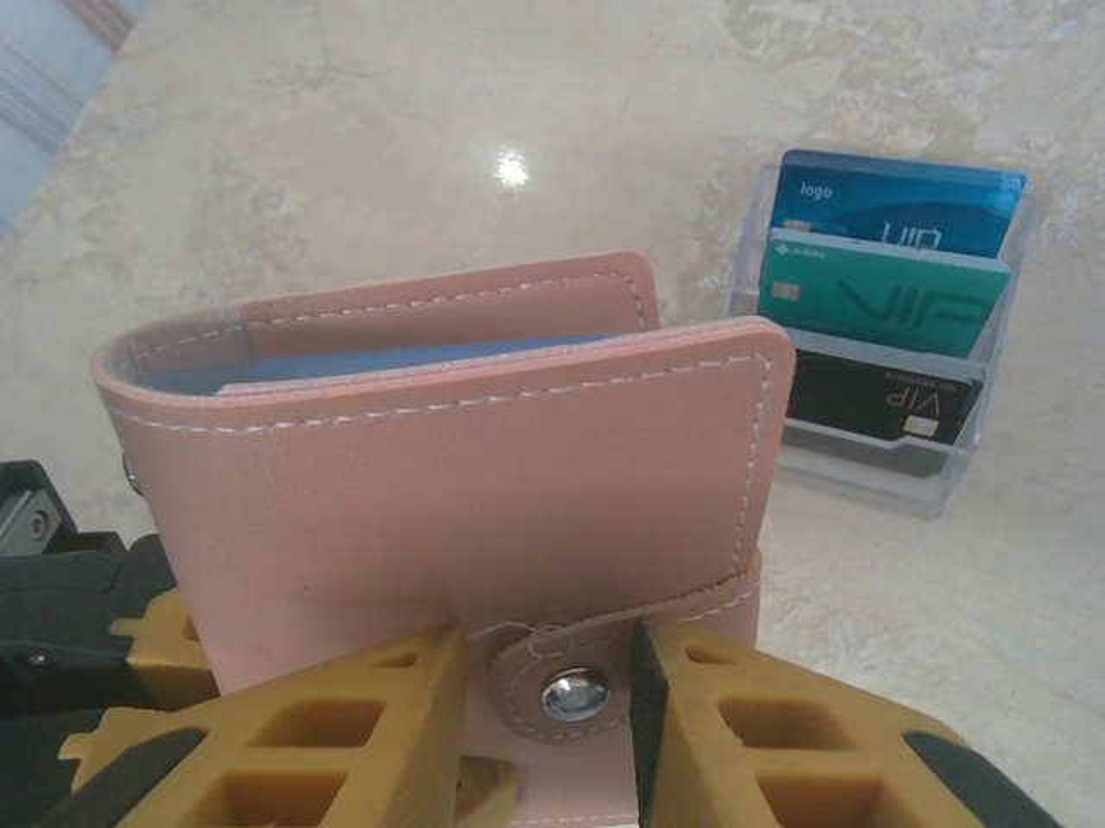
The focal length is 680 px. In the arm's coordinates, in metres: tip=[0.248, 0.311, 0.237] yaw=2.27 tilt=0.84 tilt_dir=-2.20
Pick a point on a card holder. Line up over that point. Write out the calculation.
Card holder: pixel (543, 499)
Where the gripper would land: (553, 654)
Offset right in the image ~ 0.005 m
Offset up in the image ~ 0.017 m
Image right, in the arm's axes = (cos(yaw), sin(yaw)) = (cos(2.27), sin(2.27)) = (-0.644, 0.765)
Image up, in the arm's axes = (-sin(yaw), cos(yaw)) = (-0.765, -0.644)
Move = offset right * image right + offset up * image up = 0.005 * (-0.644, 0.765) + 0.017 * (-0.765, -0.644) = (-0.016, -0.007) m
Target = tip + move = (0.248, 0.311) + (-0.016, -0.007) = (0.232, 0.304) m
Length of the move = sqrt((-0.016)**2 + (-0.007)**2) = 0.017 m
Lined up before moving (within 0.02 m)? 0.017 < 0.02, so yes
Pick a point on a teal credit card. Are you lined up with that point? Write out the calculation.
Teal credit card: pixel (869, 292)
Where the gripper would land: (553, 654)
Offset right in the image ~ 0.085 m
Offset up in the image ~ 0.136 m
Image right, in the arm's axes = (cos(yaw), sin(yaw)) = (cos(2.27), sin(2.27)) = (-0.644, 0.765)
Image up, in the arm's axes = (-sin(yaw), cos(yaw)) = (-0.765, -0.644)
Move = offset right * image right + offset up * image up = 0.085 * (-0.644, 0.765) + 0.136 * (-0.765, -0.644) = (-0.159, -0.023) m
Target = tip + move = (0.248, 0.311) + (-0.159, -0.023) = (0.089, 0.288) m
Length of the move = sqrt((-0.159)**2 + (-0.023)**2) = 0.161 m
Lined up (within 0.02 m)? 0.161 >= 0.02, so no
